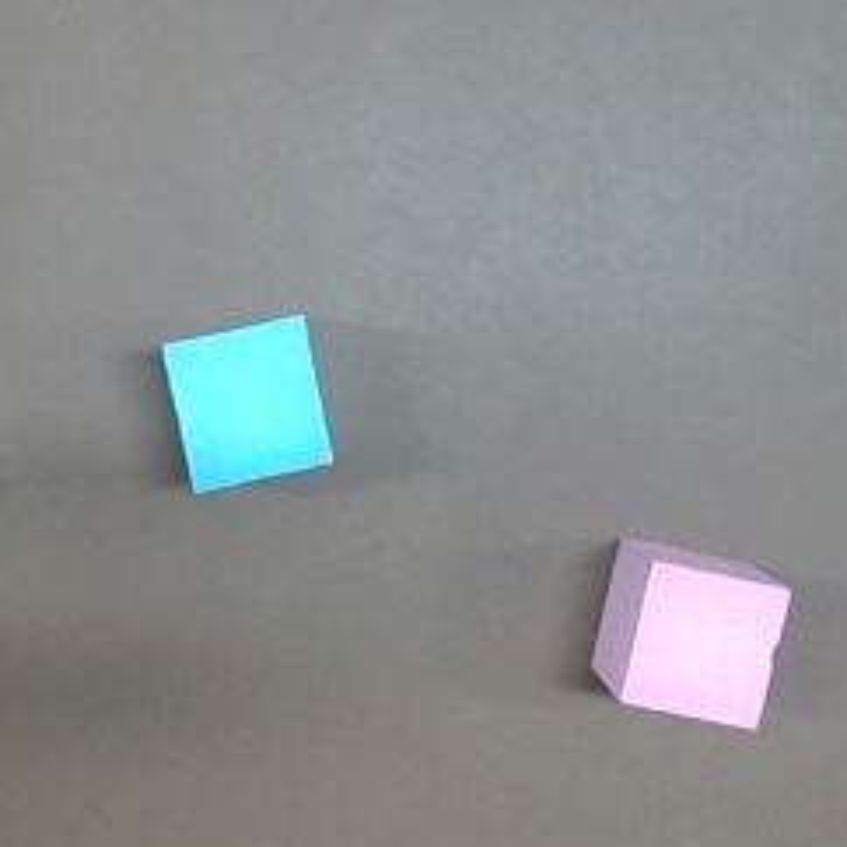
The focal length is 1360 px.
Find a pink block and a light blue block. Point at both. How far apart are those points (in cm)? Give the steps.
Pink block: at (694, 624), depth ~ 55.6 cm
Light blue block: at (243, 386), depth ~ 54.0 cm
Offset across the image ~ 20.8 cm
Depth offset = 55.6 - 54.0 = 1.6 cm
Total distance = sqrt(offset across the image**2 + depth offset**2) = sqrt(20.8**2 + 1.6**2) = 20.9 cm
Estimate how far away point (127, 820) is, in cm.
62.6
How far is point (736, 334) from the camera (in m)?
0.60
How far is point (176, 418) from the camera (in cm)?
60.0
